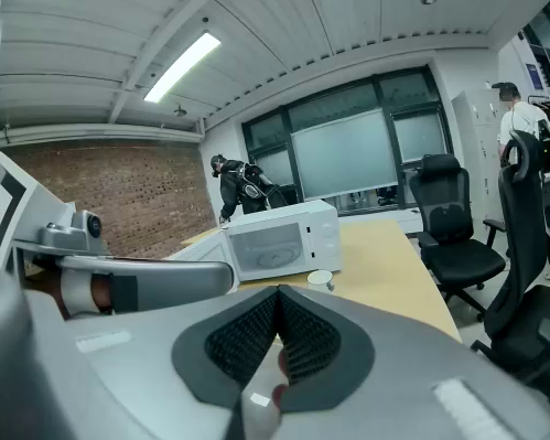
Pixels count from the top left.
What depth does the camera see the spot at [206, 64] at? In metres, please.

Depth: 1.564 metres.

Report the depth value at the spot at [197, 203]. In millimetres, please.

Its depth is about 3441 millimetres.

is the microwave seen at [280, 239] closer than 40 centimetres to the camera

no

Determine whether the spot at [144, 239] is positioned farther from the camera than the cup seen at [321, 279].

yes

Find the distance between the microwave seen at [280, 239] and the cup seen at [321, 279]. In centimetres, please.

45.5 centimetres or so.

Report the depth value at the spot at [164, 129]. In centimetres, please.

Depth: 239.1 centimetres.

